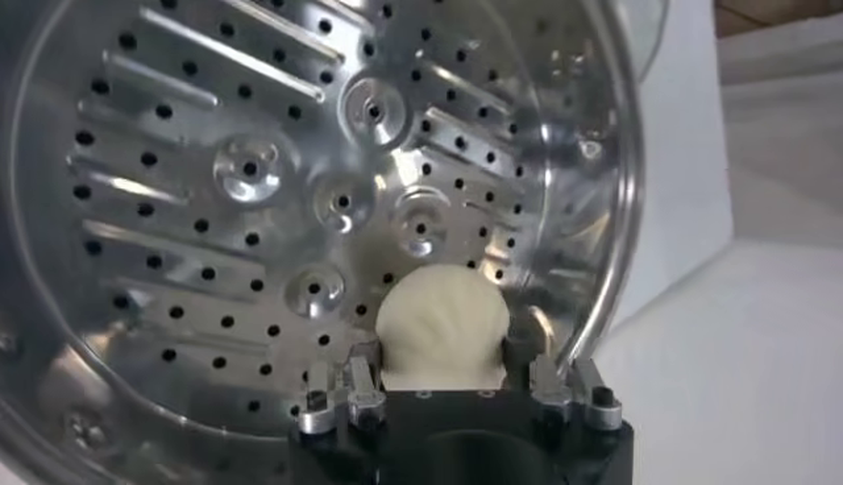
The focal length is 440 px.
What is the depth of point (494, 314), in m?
0.237
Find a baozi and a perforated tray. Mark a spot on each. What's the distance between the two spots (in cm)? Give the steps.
Baozi: at (439, 320), depth ≈ 23.2 cm
Perforated tray: at (252, 198), depth ≈ 22.0 cm
Difference in the image plane ≈ 11.5 cm
Depth difference = 23.2 - 22.0 = 1.2 cm
Distance = √(difference in the image plane² + depth difference²) = √(11.5² + 1.2²) = 11.6 cm
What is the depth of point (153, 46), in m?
0.188
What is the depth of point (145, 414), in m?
0.215
